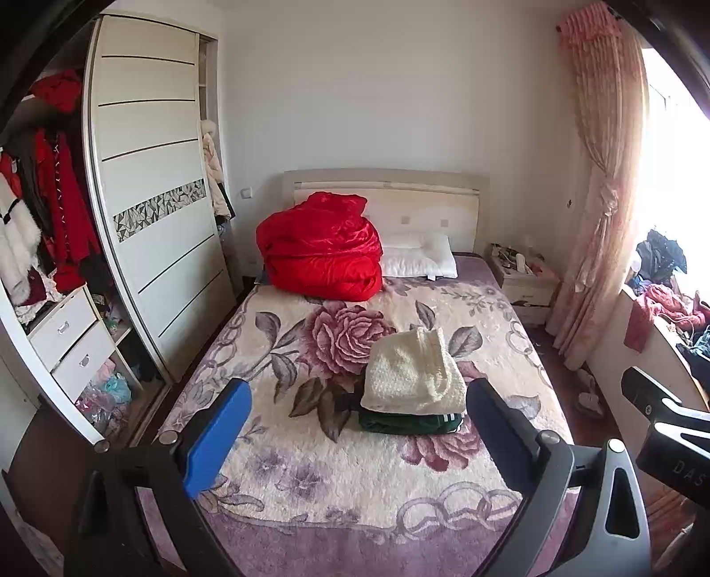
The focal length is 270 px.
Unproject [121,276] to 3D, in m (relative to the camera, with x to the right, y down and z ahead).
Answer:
(-1.237, -0.131, 1.039)

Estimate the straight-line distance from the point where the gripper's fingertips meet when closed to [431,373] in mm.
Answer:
652

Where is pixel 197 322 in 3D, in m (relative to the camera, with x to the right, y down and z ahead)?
(-1.141, 0.153, 1.725)

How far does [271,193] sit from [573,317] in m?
2.433

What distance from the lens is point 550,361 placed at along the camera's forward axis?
1.524 m

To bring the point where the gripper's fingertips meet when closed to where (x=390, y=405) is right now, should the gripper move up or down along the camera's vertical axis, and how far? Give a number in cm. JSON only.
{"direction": "down", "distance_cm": 25.2}

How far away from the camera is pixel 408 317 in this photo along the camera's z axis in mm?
1309

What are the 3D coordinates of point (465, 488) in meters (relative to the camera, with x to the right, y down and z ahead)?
(0.318, 0.541, 0.596)

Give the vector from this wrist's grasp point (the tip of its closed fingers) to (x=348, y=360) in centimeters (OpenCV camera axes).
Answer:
(-2.5, 20.3, 93.5)

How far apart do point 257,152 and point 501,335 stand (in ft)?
6.833

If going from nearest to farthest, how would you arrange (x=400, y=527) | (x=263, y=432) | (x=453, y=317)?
(x=400, y=527) < (x=263, y=432) < (x=453, y=317)

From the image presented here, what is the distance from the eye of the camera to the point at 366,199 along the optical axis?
1815 millimetres

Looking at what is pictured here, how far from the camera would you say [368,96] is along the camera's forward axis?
58.77 inches

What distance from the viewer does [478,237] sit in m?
1.861

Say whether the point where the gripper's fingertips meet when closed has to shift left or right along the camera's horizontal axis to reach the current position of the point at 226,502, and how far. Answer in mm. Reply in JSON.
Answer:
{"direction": "left", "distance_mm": 369}

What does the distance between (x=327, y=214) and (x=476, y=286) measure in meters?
0.971

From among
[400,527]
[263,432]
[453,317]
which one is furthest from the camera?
[453,317]

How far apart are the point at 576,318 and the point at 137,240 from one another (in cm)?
276.9

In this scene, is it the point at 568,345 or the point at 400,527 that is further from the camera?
the point at 568,345

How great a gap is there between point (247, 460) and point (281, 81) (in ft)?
7.484

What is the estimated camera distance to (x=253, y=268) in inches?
93.67

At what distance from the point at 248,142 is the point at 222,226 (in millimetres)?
720

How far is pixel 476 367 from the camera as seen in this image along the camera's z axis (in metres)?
1.008

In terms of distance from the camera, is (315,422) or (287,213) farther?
(287,213)

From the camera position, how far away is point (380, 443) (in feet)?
2.468

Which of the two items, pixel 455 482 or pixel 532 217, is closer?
pixel 455 482

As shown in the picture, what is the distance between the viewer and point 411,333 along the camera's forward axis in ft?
2.778
